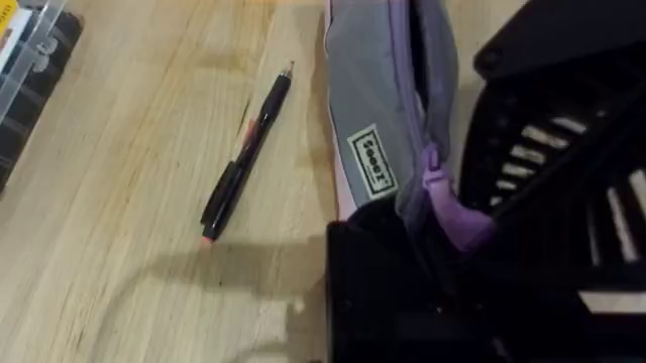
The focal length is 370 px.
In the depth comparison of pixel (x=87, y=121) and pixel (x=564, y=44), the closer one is pixel (x=564, y=44).
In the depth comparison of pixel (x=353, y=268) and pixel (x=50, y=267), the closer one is pixel (x=353, y=268).
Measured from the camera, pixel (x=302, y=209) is 24.9 cm away.
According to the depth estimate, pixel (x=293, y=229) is 24.4 cm from the camera.
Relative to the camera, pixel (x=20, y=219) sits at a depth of 23.5 cm.
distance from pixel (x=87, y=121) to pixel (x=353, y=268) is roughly 22.6 cm
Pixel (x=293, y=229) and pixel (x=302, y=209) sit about 1.5 cm from each other.
